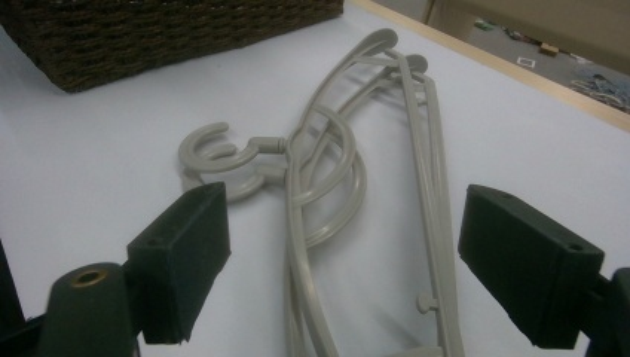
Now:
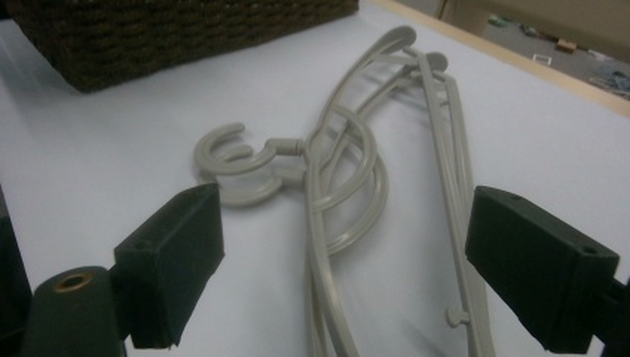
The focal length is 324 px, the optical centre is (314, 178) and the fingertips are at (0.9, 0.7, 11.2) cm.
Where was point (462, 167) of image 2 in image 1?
[437, 164]
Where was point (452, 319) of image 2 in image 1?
[422, 305]
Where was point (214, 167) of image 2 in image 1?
[198, 165]
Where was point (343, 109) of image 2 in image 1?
[325, 109]
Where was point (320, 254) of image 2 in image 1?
[298, 247]
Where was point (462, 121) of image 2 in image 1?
[439, 120]
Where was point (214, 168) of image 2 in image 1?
[198, 166]
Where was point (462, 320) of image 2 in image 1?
[431, 306]
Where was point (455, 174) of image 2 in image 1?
[430, 171]
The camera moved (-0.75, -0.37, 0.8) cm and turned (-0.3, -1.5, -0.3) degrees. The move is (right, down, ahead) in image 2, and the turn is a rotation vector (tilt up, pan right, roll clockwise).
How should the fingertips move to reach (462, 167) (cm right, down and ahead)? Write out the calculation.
In image 1: (437, 164)
Lens distortion: small
Corrected for the turn = (437, 164) rotated by (0.3, 1.5, 0.3) degrees = (447, 163)
Parallax in x = 447 − 462 = -15 px
Pixels from centre = 447 − 314 = 133 px
Depth = (focal length × move right − pixels from centre × move ahead) / parallax = (324 × (-0.75) − 133 × 0.8) / (-15) = (-243 − 106.4) / (-15) = -349.4 / (-15) = 23.3 cm
Right of the camera = (x − centre x) × depth / focal length = (462 − 314) × 23.3 / 324 = 10.6 cm
Down from the camera = (y − centre y) × depth / focal length = (167 − 178) × 23.3 / 324 = -0.8 cm
From the fingertips = (right, down, depth) − fingertips = (10.6, -0.8, 23.3) − (0.9, 0.7, 11.2) = (9.7, -1.5, 12.1) cm
Would closing now pinch that exact spot? no
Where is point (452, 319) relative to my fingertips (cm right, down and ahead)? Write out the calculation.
In image 1: (422, 305)
Lens distortion: small
Corrected for the turn = (422, 305) rotated by (0.3, 1.5, 0.3) degrees = (431, 305)
Parallax in x = 431 − 452 = -21 px
Pixels from centre = 431 − 314 = 117 px
Depth = (focal length × move right − pixels from centre × move ahead) / parallax = (324 × (-0.75) − 117 × 0.8) / (-21) = (-243 − 93.6) / (-21) = -336.6 / (-21) = 16.0 cm
Right of the camera = (x − centre x) × depth / focal length = (452 − 314) × 16.0 / 324 = 6.8 cm
Down from the camera = (y − centre y) × depth / focal length = (319 − 178) × 16.0 / 324 = 7.0 cm
From the fingertips = (right, down, depth) − fingertips = (6.8, 7.0, 16.0) − (0.9, 0.7, 11.2) = (5.9, 6.3, 4.8) cm
Would closing now pinch that exact spot? no
